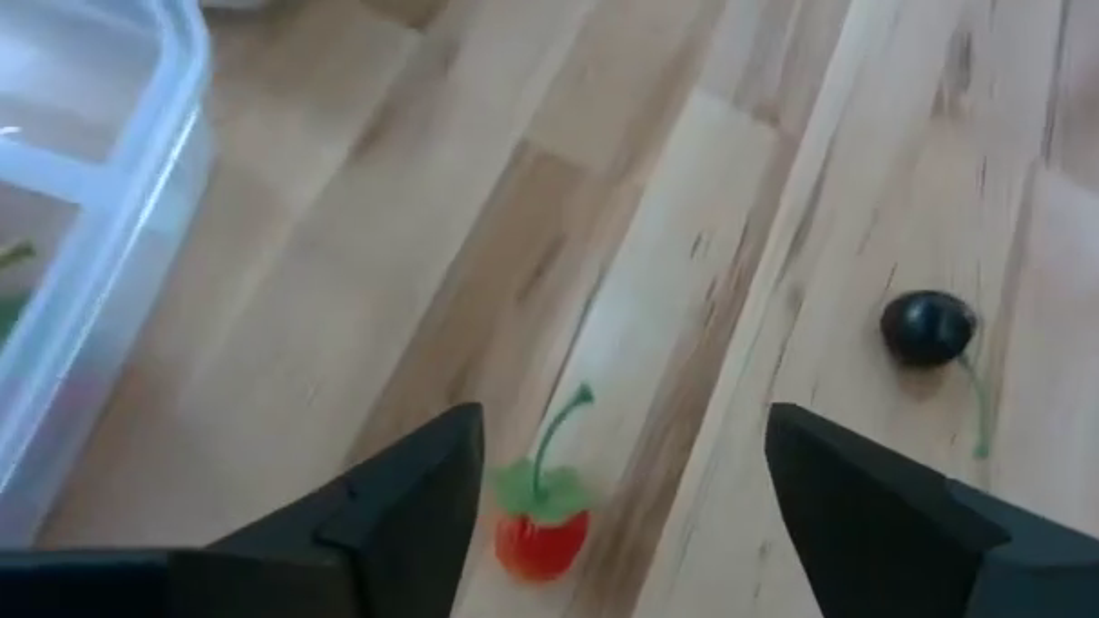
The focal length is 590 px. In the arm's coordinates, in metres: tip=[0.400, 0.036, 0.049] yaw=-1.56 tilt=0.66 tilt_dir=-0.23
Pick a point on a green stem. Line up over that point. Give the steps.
Green stem: at (541, 488)
Spot straight below the gripper: (581, 460)
Offset right in the image: about -0.012 m
Offset up in the image: about -0.008 m
Image right, in the arm's axes = (cos(yaw), sin(yaw)) = (cos(-1.56), sin(-1.56)) = (0.011, -1.000)
Image up, in the arm's axes = (-sin(yaw), cos(yaw)) = (1.000, 0.011)
Move = offset right * image right + offset up * image up = -0.012 * (0.011, -1.000) + (-0.008) * (1.000, 0.011) = (-0.008, 0.012) m
New position = tip + move = (0.400, 0.036) + (-0.008, 0.012) = (0.392, 0.048) m
Length of the move = sqrt((-0.008)^2 + 0.012^2) = 0.014 m
Lined up before the move (within 0.02 m)? 0.014 < 0.02, so yes
